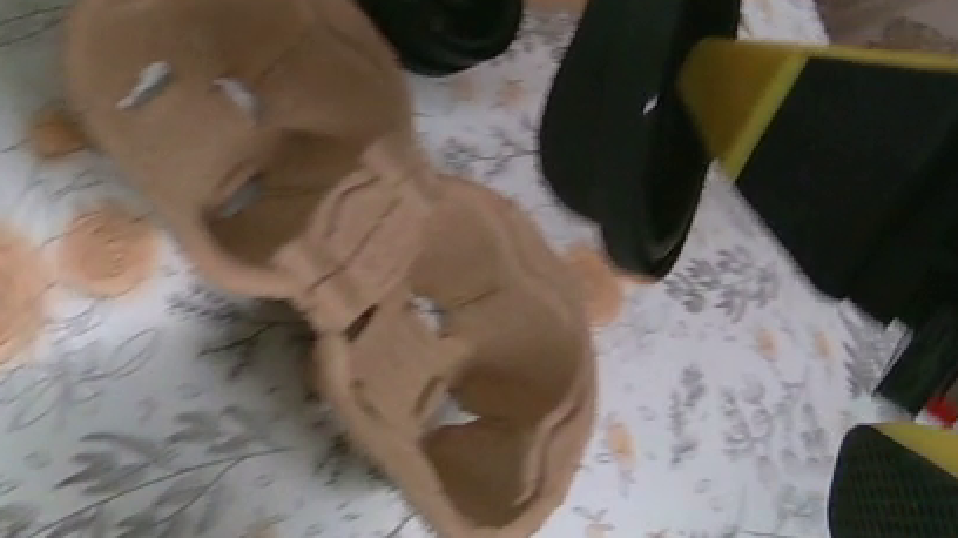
the black lid left or right of hand ... right
the brown pulp carrier tray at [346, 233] lateral displacement from the gripper axis ... left 1.0 centimetres
the brown pulp carrier tray forward separation from the fingertips along the gripper's pointing direction ... 16.2 centimetres
TCP to the black lid along tool axis ... 9.7 centimetres
